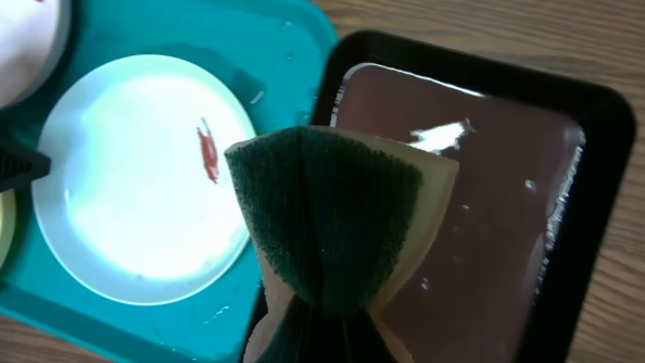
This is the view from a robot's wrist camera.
What's the camera's distance to the point at 352,220?
Answer: 7.5 cm
depth of the point at 519,24
Answer: 24.6 cm
Does the gap between the lens and the point at 47,66 exceed 60 cm?
Answer: nope
Tell me the distance between the camera and the point at 128,39.
Answer: 28.7 cm
Depth reading at the point at 629,236?
Answer: 23.4 cm
What's the camera's distance to the point at 160,70?
Answer: 27.3 cm
What distance separates the point at 160,70 from the point at 629,236?
Answer: 35.8 cm
What's the camera's distance to the point at 617,3?
Answer: 23.6 cm
